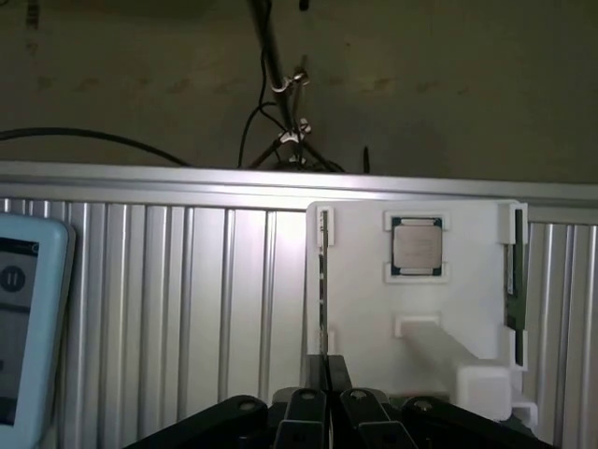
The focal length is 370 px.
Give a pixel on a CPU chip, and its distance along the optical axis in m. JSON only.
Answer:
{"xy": [418, 245], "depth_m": 0.327}

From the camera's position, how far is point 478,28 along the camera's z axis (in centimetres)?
119.8

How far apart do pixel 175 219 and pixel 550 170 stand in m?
1.25

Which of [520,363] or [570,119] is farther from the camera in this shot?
[570,119]

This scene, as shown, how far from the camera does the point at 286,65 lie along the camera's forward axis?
1.21 metres

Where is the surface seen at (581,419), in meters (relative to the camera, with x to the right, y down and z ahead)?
(0.265, 0.178, 0.341)

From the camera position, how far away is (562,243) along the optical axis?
34.2cm

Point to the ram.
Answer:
(324, 282)

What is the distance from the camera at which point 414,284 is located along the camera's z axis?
33.8 centimetres

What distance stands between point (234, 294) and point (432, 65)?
1.15 meters

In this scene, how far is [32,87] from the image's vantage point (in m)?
1.23

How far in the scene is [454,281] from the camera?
1.107 ft

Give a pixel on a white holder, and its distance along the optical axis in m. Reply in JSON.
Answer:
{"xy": [364, 310], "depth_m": 0.341}

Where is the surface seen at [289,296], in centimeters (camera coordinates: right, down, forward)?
(-0.9, 6.4, 35.1)

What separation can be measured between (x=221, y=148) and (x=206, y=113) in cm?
12.9

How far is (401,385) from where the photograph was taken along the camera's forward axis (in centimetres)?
33.8

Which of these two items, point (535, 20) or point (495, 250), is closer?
point (495, 250)

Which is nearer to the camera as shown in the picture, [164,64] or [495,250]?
[495,250]

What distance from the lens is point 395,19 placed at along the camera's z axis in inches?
47.37

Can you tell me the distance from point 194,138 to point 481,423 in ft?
4.03
